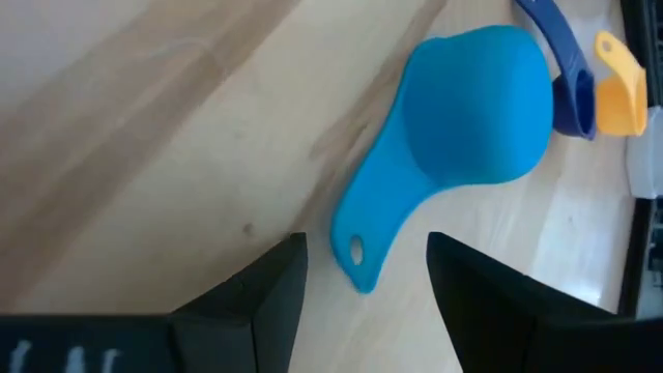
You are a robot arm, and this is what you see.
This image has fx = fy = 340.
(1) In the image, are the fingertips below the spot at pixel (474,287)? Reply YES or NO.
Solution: NO.
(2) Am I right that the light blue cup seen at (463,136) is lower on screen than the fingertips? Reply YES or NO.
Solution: NO.
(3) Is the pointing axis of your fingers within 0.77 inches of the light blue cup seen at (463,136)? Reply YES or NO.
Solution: NO.
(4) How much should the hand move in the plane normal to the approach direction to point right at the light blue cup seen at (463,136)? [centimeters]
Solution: right 3.9, then up 2.9
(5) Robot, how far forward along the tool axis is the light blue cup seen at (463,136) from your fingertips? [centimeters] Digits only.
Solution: 3.0
